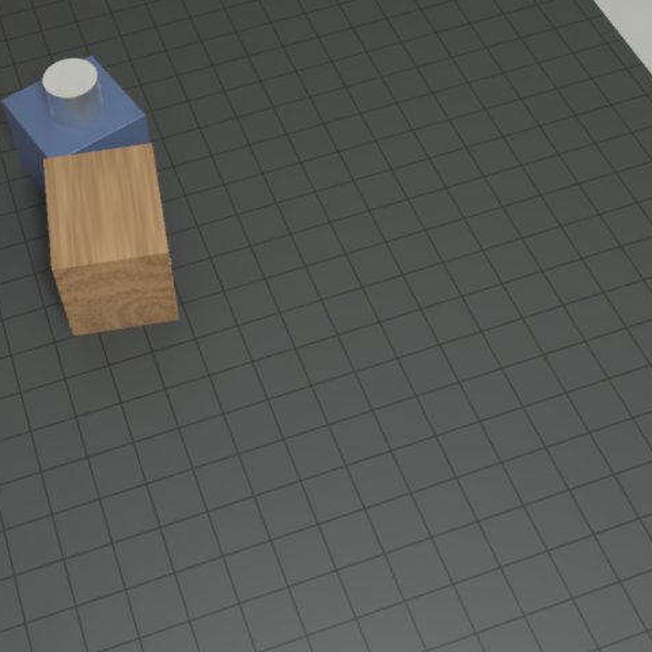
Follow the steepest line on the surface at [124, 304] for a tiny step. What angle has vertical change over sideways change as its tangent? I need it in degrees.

90 degrees

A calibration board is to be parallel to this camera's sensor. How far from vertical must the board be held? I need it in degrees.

58 degrees

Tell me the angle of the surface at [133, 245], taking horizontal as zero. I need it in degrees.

0 degrees

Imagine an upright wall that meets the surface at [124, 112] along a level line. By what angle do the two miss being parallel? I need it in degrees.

90 degrees

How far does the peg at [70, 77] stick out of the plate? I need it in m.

0.027m

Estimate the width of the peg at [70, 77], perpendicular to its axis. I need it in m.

0.035m

